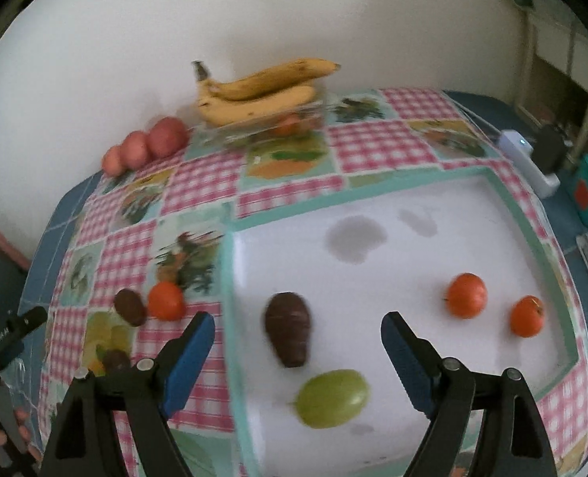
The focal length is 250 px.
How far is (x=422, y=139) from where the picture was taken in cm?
28.3

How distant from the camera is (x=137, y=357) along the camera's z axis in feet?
0.658

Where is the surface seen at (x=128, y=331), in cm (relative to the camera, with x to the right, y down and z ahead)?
(-19.2, 10.5, 21.9)

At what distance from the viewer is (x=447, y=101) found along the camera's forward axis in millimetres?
339

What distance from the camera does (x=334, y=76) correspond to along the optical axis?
383 millimetres

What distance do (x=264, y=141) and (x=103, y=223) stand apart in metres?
0.317

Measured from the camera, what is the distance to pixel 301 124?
317 millimetres

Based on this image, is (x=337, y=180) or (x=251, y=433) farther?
(x=337, y=180)

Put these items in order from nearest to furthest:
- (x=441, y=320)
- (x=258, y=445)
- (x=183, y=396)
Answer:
1. (x=183, y=396)
2. (x=258, y=445)
3. (x=441, y=320)

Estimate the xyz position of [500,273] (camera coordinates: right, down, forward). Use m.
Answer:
(0.195, 0.030, 0.168)

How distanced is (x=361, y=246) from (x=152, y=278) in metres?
0.236

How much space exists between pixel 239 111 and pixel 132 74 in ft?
1.024

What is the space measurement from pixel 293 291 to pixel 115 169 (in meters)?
0.474

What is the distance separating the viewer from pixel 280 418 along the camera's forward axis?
15.0 cm

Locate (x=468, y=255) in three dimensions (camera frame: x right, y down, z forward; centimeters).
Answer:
(16.4, 1.5, 18.6)

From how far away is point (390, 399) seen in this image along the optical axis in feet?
0.467

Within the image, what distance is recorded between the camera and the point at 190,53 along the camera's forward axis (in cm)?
32.8

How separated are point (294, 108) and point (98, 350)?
41.1 cm

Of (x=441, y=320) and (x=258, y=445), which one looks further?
(x=441, y=320)

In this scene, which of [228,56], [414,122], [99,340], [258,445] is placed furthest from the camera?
[228,56]

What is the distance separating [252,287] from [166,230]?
0.510ft

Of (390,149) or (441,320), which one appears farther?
(390,149)

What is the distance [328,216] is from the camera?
0.236 meters
